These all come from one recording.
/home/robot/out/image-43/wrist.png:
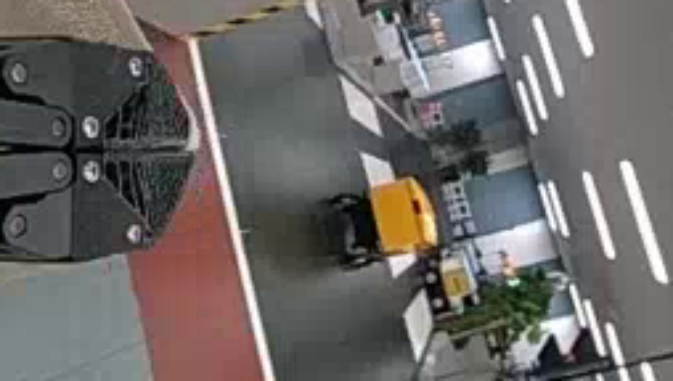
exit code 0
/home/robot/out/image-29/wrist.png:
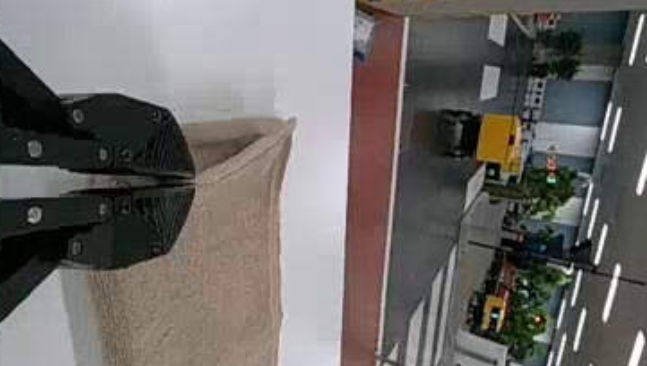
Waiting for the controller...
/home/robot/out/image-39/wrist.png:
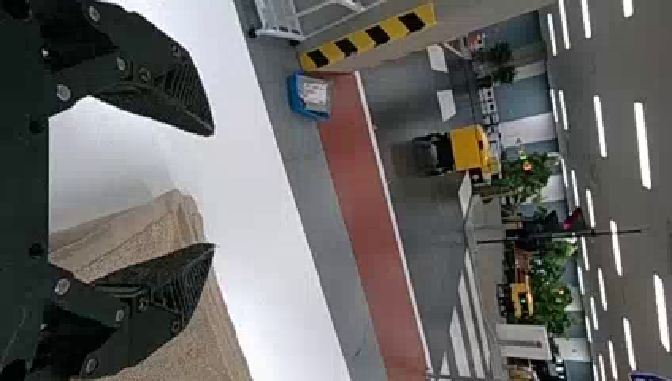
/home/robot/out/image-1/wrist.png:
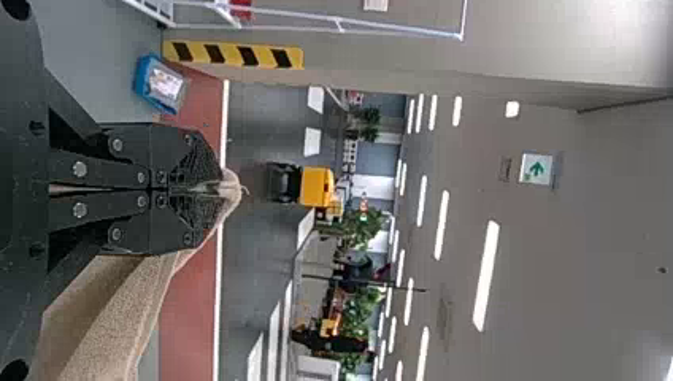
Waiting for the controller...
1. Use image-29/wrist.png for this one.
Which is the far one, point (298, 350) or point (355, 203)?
point (355, 203)
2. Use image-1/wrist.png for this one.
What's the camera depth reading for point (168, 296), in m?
2.25 meters
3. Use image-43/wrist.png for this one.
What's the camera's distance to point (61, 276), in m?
1.77 meters
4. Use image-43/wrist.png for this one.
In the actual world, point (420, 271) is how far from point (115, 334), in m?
6.54 meters
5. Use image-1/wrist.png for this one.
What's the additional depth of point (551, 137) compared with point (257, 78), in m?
0.38 meters
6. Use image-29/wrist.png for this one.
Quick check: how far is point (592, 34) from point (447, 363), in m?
11.14 meters
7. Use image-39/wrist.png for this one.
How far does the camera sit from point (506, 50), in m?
12.60 meters
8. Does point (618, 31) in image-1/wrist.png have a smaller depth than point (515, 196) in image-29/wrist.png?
yes
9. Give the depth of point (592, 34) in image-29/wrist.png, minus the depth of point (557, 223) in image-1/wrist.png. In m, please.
9.34 meters
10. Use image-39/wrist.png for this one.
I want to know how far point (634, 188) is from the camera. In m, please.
5.55 meters
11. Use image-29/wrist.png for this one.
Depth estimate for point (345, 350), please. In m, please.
2.83 meters
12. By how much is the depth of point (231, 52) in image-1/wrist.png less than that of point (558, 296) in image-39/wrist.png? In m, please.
7.48 meters
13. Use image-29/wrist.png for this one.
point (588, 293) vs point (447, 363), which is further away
point (588, 293)
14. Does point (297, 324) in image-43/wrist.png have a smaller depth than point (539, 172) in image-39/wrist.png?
yes
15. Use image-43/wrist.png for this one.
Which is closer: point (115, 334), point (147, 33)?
point (115, 334)
